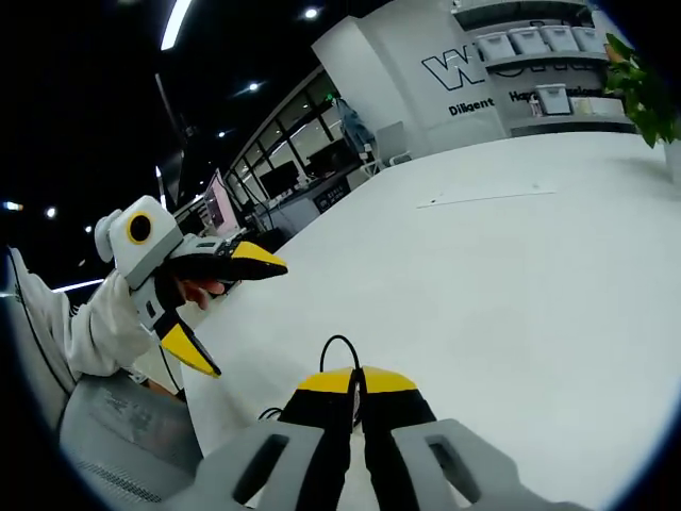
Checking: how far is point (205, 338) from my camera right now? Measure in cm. 41.9 centimetres
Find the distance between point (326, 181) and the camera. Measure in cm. 216.6 centimetres
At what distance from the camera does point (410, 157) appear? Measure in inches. 79.8 inches
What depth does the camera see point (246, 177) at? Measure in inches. 192.5 inches
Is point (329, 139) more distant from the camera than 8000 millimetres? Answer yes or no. no
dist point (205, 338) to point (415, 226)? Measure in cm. 51.0 centimetres
